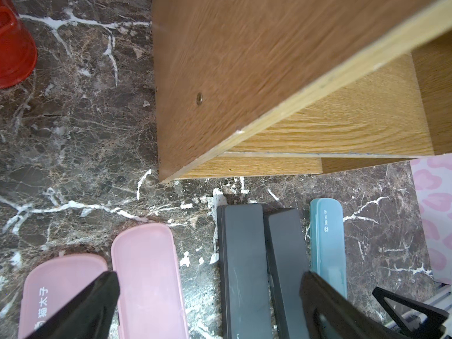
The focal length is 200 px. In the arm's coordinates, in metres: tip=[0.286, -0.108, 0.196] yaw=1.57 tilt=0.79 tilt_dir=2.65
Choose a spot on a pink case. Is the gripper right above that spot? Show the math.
Pink case: at (151, 313)
Going straight down, the gripper lands at: (151, 242)
Offset right in the picture: about 0.006 m
Offset up in the picture: about -0.075 m
Picture right, in the arm's axes = (cos(yaw), sin(yaw)) = (cos(1.57), sin(1.57)) = (0.001, 1.000)
Picture up, in the arm's axes = (-sin(yaw), cos(yaw)) = (-1.000, 0.001)
Move = offset right * picture right + offset up * picture up = 0.006 * (0.001, 1.000) + (-0.075) * (-1.000, 0.001) = (0.075, 0.006) m
Goal = tip + move = (0.286, -0.108) + (0.075, 0.006) = (0.361, -0.102) m
Distance to move = sqrt(0.075^2 + 0.006^2) = 0.075 m
Lined up (within 0.02 m)? 0.075 >= 0.02, so no
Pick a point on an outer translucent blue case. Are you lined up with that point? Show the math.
Outer translucent blue case: at (326, 210)
Going straight down, the gripper lands at: (151, 242)
Offset right in the picture: about 0.324 m
Offset up in the picture: about 0.037 m
Picture right, in the arm's axes = (cos(yaw), sin(yaw)) = (cos(1.57), sin(1.57)) = (0.001, 1.000)
Picture up, in the arm's axes = (-sin(yaw), cos(yaw)) = (-1.000, 0.001)
Move = offset right * picture right + offset up * picture up = 0.324 * (0.001, 1.000) + 0.037 * (-1.000, 0.001) = (-0.037, 0.324) m
Goal = tip + move = (0.286, -0.108) + (-0.037, 0.324) = (0.249, 0.216) m
Distance to move = sqrt((-0.037)^2 + 0.324^2) = 0.326 m
Lined up (within 0.02 m)? 0.326 >= 0.02, so no
